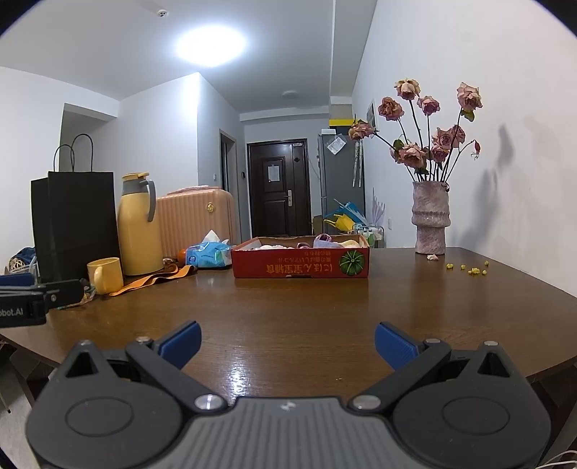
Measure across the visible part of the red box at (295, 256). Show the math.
Physical size ~ 31.6 cm
Opposite edges: (231, 256), (369, 256)
Apparent size = 369 - 231 = 138 px
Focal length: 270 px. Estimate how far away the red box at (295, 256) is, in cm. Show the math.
Distance = focal length * physical size / apparent size = 270 * 31.6 / 138 = 61.8 cm
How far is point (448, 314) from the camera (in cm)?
36.6
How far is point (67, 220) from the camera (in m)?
0.490
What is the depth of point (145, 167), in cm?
289.5
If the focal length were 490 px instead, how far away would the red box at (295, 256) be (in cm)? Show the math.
Distance = focal length * physical size / apparent size = 490 * 31.6 / 138 = 112.2 cm
